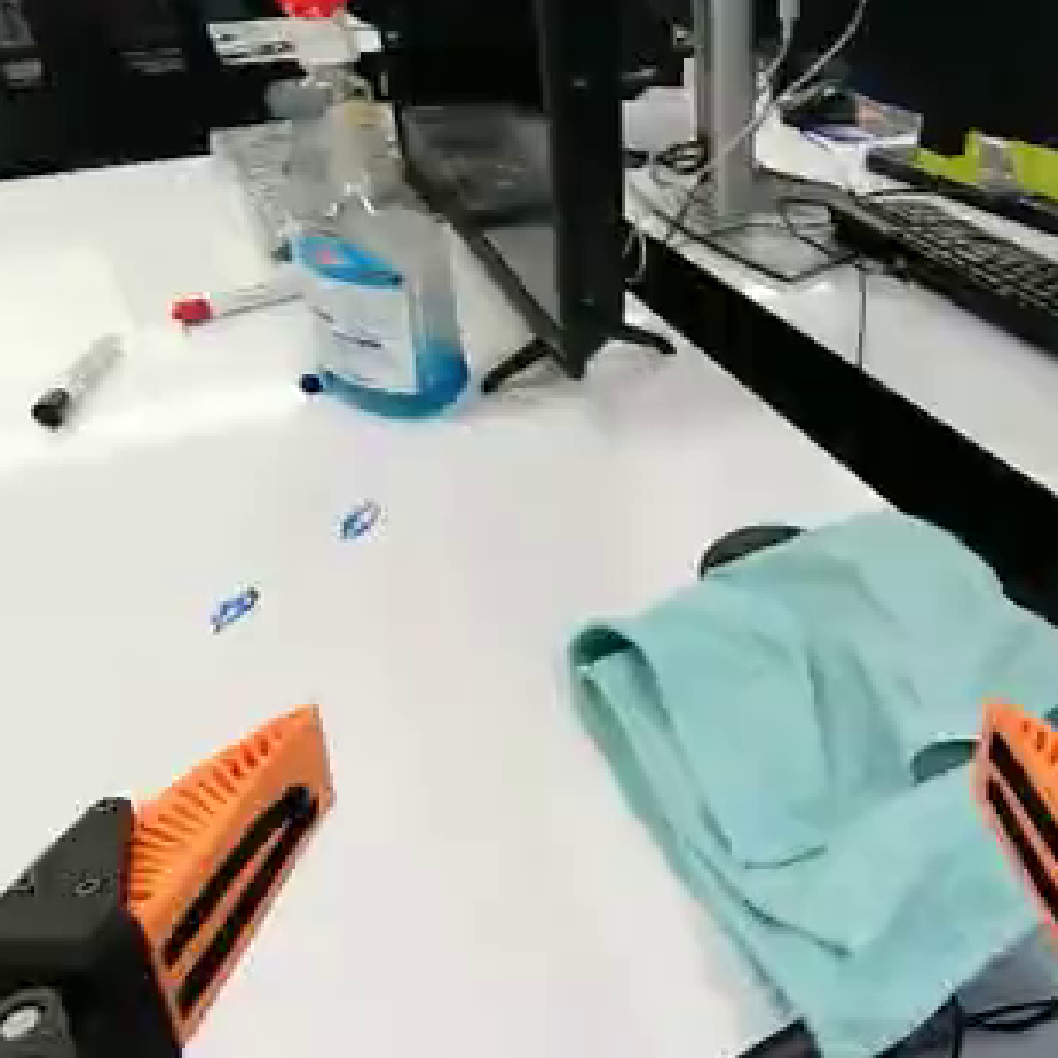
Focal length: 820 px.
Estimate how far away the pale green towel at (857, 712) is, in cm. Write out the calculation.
Physical span ≈ 20.1 cm
Edges: (749, 554), (1016, 946)
Span in the image = sqrt((1016 - 749)^2 + (946 - 554)^2) = 474 px
Distance = focal length * physical span / span in the image = 820 * 20.1 / 474 = 34.8 cm
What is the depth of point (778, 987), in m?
0.255
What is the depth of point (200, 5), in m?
1.300
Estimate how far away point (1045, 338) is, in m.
0.629
